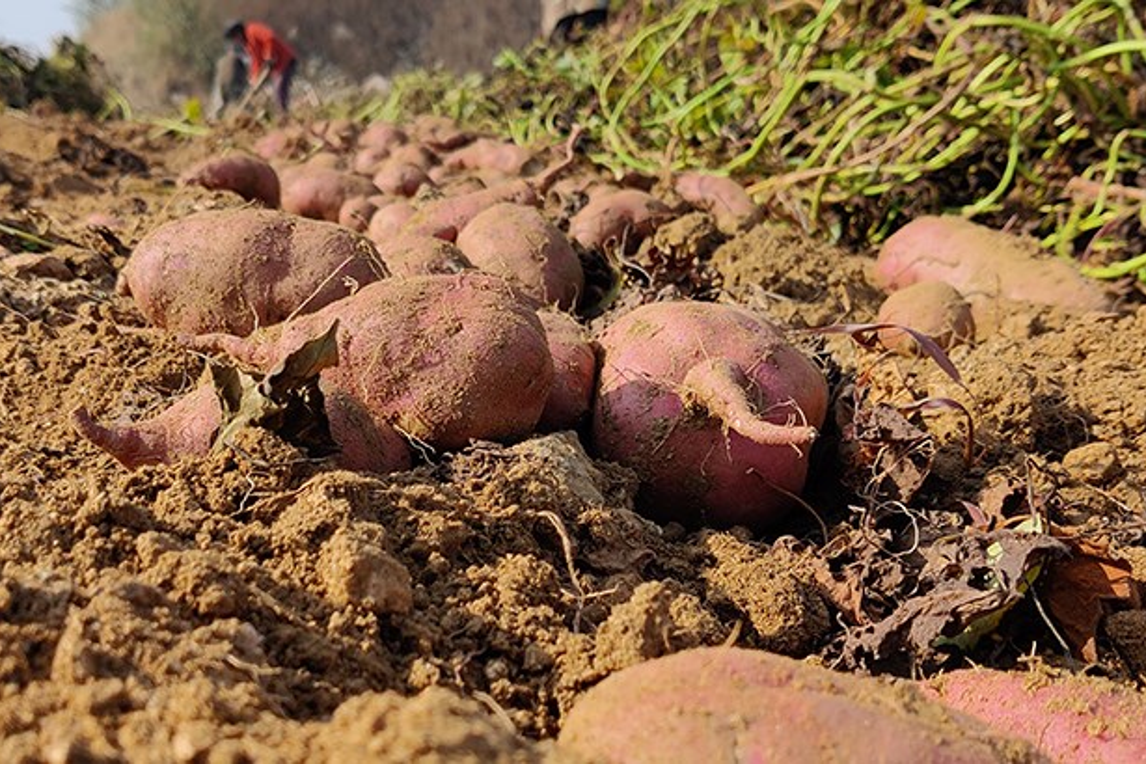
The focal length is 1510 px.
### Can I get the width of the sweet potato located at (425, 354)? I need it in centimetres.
7 centimetres

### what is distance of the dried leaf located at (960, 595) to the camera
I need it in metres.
0.57 metres

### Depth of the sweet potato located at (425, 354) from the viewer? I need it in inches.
25 inches

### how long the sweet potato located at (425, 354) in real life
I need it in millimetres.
153 millimetres

